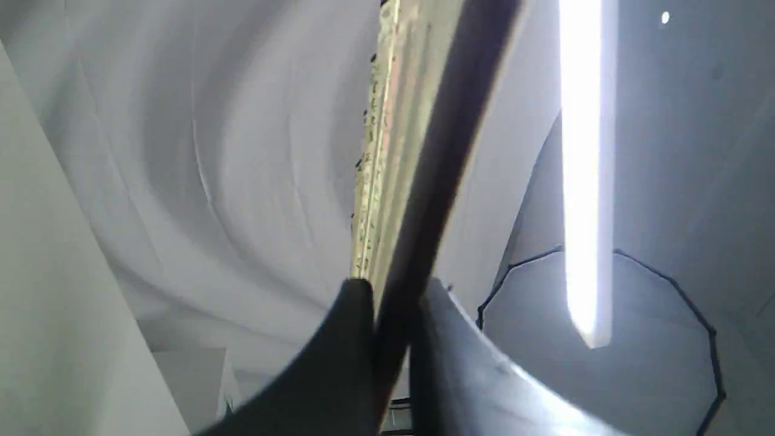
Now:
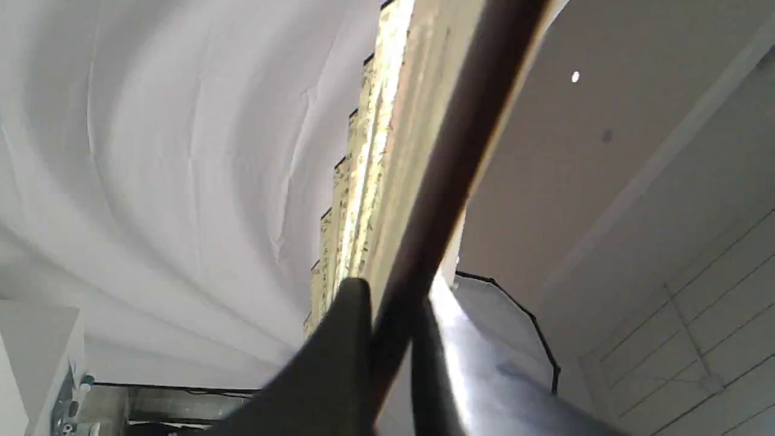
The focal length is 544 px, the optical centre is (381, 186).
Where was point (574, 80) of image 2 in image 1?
[664, 22]
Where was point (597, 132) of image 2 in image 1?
[703, 71]
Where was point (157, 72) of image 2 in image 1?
[251, 115]
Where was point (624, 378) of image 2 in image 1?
out of view
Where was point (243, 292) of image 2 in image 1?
hidden
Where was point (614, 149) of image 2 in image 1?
[726, 84]
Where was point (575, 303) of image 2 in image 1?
[716, 258]
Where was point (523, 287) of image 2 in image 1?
[653, 253]
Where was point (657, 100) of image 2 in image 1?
[764, 22]
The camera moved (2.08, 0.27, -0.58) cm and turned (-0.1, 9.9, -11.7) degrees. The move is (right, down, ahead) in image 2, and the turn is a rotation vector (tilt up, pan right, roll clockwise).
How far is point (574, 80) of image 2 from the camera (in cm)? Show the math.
Same point in image 1: (664, 22)
Lens distortion: small
With the camera's turn undone = (664, 22) rotated by (0.1, -9.9, 11.7) degrees = (579, 80)
Shift in x = 579 − 574 = 5 px, too small to triangulate
Estimated depth ≈ 291.8 cm
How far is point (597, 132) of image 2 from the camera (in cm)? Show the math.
Same point in image 1: (703, 71)
Lens distortion: small
With the camera's turn undone = (703, 71) rotated by (0.1, -9.9, 11.7) degrees = (602, 133)
Shift in x = 602 − 597 = 5 px, too small to triangulate
Estimated depth ≈ 314.8 cm
